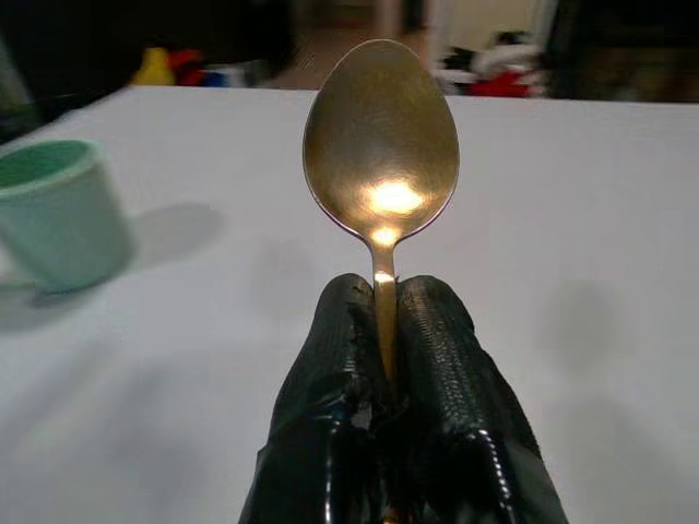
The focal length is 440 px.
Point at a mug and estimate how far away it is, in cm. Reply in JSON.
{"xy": [49, 213], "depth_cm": 25.9}
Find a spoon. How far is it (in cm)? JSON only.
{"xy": [381, 147], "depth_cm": 12.1}
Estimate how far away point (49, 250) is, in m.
0.270
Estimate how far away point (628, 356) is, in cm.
22.8
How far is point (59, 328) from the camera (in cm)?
26.9
